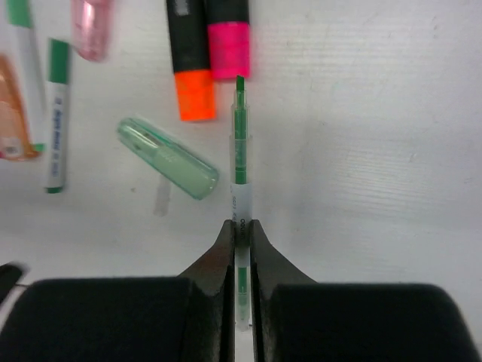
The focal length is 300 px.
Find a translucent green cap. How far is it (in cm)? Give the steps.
Position in the image: (169, 158)
Edge pixels: (118, 123), (212, 188)
Span in the image = sqrt((212 - 118)^2 + (188 - 123)^2) = 114 px
Actual span: about 8.8 cm
Depth = focal length * actual span / span in the image = 300 * 8.8 / 114 = 23.2 cm
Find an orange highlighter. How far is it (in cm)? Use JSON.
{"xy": [192, 68], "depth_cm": 19.4}
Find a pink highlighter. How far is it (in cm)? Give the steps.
Position in the image: (227, 38)
Edge pixels: (207, 41), (250, 37)
Span in the image = sqrt((250 - 207)^2 + (41 - 37)^2) = 43 px
Actual span: about 2.8 cm
Depth = focal length * actual span / span in the image = 300 * 2.8 / 43 = 19.5 cm
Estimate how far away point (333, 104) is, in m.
0.200
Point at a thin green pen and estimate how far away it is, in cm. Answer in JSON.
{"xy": [239, 151], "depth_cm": 12.6}
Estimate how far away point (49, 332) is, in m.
0.030
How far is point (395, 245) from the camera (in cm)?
21.9
